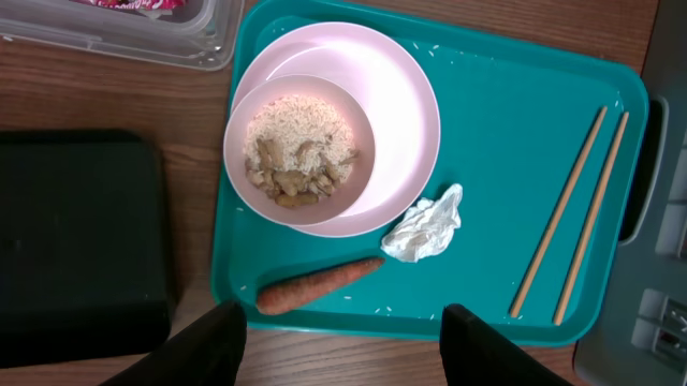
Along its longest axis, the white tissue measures 9.1 cm.
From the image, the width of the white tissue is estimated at 4.9 cm.
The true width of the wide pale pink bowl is 12.1 cm.
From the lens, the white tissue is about 33.0 cm away.
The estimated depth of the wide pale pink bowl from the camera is 28.3 cm.
